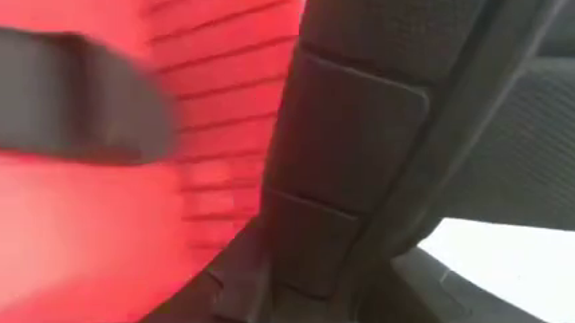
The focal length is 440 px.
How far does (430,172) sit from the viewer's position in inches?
2.89

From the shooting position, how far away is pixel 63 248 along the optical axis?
370 millimetres

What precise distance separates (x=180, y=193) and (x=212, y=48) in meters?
0.166

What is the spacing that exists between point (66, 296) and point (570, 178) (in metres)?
0.393

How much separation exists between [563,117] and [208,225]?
0.442 metres

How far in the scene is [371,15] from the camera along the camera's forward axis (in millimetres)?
66

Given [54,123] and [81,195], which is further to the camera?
[81,195]

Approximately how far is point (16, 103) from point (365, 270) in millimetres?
323

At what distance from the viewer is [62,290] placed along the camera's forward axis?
364 mm

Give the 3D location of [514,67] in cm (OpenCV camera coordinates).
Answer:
(3.4, -1.4, 6.5)

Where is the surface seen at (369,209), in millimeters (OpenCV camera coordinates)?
(15, 9, 79)

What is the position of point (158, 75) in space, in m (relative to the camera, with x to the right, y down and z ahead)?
(-0.140, -0.093, 0.471)

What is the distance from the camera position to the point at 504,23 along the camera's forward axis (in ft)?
0.204

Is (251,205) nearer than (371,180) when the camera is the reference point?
No

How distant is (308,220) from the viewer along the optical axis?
0.266ft

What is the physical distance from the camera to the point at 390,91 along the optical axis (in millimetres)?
71

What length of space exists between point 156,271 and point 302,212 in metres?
0.420

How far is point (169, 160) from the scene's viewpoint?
0.483 m

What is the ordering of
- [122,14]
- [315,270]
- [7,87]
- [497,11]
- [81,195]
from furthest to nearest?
[122,14], [81,195], [7,87], [315,270], [497,11]

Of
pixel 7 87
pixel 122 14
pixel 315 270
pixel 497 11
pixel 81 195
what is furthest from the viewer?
pixel 122 14

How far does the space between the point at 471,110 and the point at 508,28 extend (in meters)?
0.013

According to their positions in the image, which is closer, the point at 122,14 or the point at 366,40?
the point at 366,40

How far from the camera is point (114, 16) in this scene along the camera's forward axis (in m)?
0.425
